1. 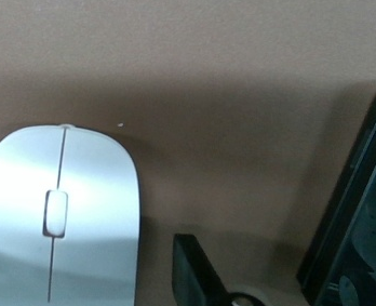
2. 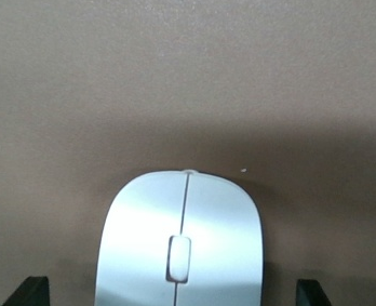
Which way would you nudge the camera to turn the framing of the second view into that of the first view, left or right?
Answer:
Right
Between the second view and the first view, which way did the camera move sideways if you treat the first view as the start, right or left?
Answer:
Left
